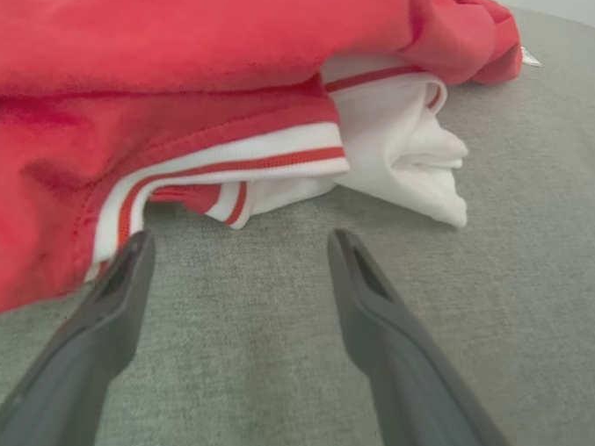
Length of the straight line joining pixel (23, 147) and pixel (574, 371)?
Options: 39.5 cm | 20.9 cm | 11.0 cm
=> 20.9 cm
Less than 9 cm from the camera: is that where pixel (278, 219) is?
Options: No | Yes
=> No
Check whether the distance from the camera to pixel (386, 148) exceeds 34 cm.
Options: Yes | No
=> No
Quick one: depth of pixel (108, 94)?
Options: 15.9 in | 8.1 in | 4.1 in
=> 4.1 in
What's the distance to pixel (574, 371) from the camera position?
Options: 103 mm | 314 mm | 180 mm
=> 180 mm
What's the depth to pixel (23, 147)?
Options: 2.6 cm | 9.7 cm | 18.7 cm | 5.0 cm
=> 9.7 cm
